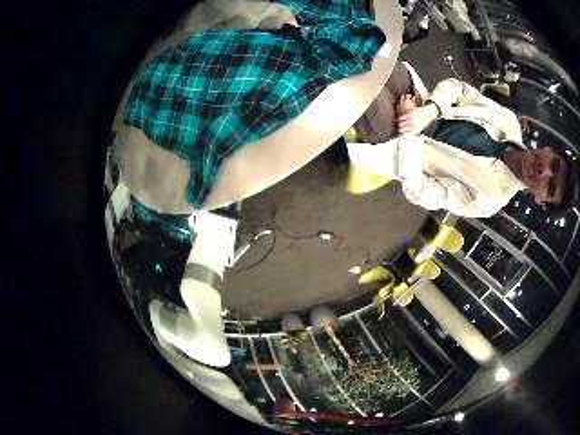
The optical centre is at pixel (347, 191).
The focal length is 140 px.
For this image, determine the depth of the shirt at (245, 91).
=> 141 mm.
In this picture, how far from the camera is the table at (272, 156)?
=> 217 mm.
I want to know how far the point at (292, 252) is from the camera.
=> 1304 mm.
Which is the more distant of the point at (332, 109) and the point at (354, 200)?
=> The point at (354, 200).
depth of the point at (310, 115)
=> 216 mm.
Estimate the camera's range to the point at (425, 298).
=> 2384 mm.
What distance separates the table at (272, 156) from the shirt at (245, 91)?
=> 119 mm.
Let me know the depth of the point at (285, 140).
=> 216 mm.
